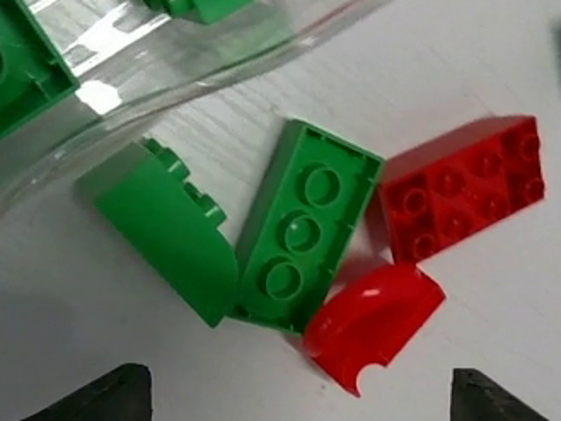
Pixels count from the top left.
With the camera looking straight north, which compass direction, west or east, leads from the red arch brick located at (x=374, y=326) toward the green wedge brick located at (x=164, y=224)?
west
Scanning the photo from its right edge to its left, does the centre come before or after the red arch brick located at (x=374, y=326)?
after
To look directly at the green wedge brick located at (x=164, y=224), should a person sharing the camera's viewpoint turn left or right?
left
